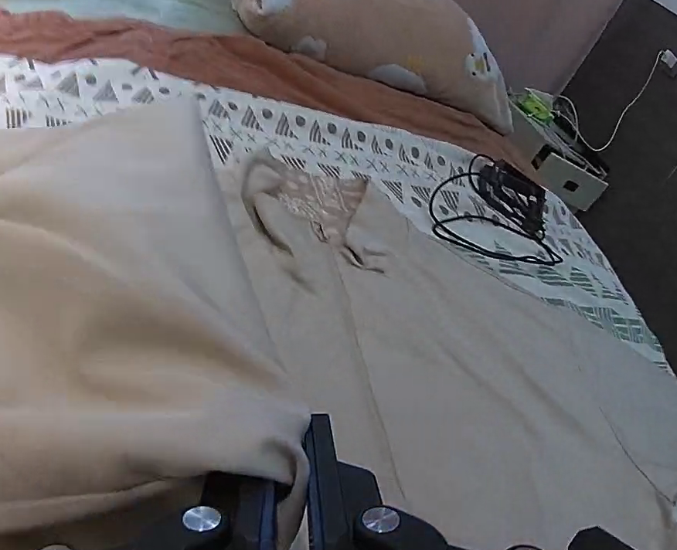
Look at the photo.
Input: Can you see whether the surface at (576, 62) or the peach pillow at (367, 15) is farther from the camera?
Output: Probably the surface at (576, 62).
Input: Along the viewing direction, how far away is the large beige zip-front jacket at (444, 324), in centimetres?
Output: Roughly 42.7 cm from the viewpoint.
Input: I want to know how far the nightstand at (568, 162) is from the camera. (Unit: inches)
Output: 54.1 in or so.
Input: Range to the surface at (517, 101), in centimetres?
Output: About 147.0 cm from the camera.
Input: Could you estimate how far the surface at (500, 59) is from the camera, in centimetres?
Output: About 141.3 cm from the camera.
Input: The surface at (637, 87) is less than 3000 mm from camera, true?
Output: yes
